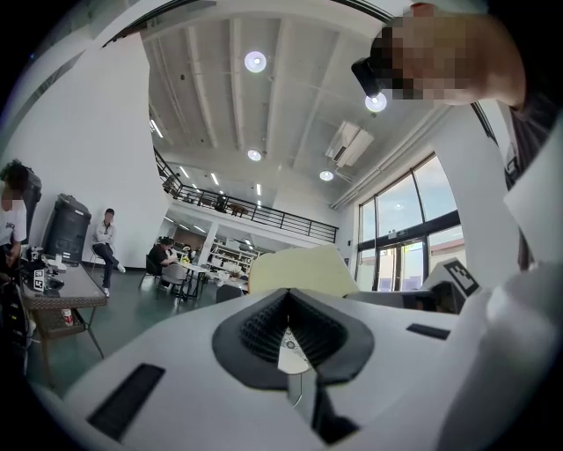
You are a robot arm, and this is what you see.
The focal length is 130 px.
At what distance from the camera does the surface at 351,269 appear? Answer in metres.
4.298 metres
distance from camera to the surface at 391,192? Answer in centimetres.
365.2 centimetres
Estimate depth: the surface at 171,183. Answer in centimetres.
487.7 centimetres
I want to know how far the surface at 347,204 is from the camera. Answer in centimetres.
573.0 centimetres
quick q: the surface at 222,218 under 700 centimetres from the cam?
yes
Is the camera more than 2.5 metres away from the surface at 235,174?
yes
